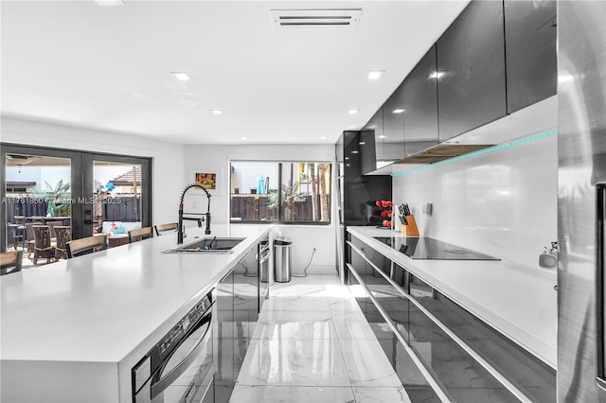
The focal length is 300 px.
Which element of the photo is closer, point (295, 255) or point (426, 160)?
point (426, 160)

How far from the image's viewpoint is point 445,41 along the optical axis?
5.98 feet

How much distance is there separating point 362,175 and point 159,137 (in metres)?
3.42

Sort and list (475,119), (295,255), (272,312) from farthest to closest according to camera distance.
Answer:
(295,255)
(272,312)
(475,119)

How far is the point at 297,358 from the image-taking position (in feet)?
8.26

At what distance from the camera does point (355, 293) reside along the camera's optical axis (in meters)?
3.86

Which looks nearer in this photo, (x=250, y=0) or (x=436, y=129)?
(x=250, y=0)

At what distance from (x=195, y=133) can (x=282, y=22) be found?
341 centimetres

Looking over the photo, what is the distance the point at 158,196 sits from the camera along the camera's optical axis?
17.7 feet

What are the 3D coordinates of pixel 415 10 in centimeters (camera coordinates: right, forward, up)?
(61, 164, 104)

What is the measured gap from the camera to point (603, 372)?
0.42m

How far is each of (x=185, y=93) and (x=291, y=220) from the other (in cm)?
331

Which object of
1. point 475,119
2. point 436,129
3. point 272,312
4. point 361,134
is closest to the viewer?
point 475,119

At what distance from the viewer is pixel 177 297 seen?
1.08 m

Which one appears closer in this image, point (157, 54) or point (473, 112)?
point (473, 112)

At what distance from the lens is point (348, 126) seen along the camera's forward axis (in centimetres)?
423

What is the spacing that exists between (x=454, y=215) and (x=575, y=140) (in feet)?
7.58

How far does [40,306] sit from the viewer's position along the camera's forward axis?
1.00 metres

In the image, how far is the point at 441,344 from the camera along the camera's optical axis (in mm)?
1437

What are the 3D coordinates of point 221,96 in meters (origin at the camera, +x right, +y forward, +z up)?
(-0.82, 3.01, 1.06)

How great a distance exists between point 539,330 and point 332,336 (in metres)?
2.25

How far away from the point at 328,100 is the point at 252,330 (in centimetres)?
235

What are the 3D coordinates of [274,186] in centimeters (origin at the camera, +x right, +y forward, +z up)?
(-56, 583, 28)
